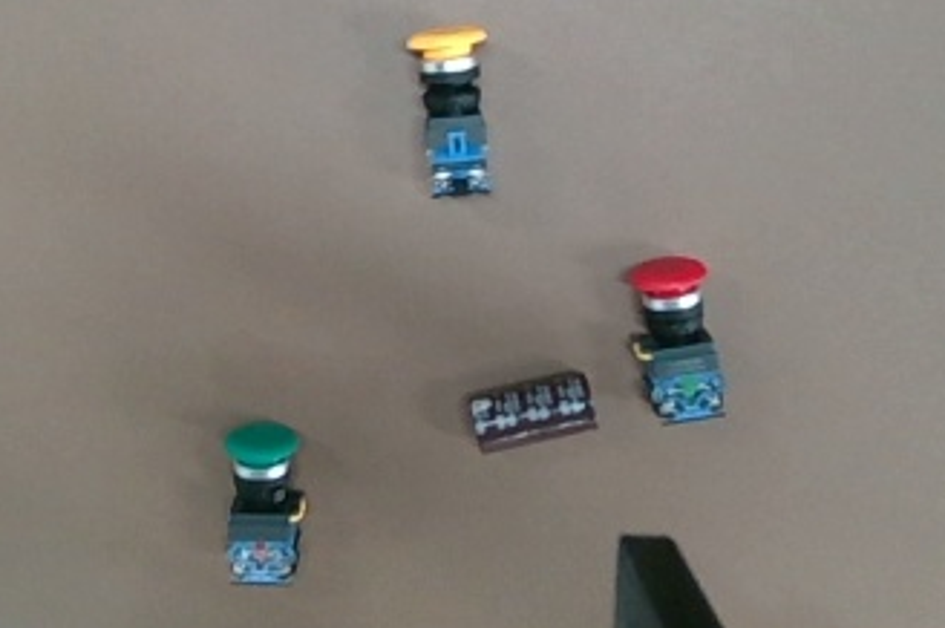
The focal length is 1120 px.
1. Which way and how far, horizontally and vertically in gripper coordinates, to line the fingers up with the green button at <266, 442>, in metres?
left by 0.040 m / down by 0.133 m
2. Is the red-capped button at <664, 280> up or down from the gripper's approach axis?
down
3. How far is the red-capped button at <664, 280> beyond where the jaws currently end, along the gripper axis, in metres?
about 0.386 m
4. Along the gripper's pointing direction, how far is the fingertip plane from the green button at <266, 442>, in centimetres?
about 39.6 cm
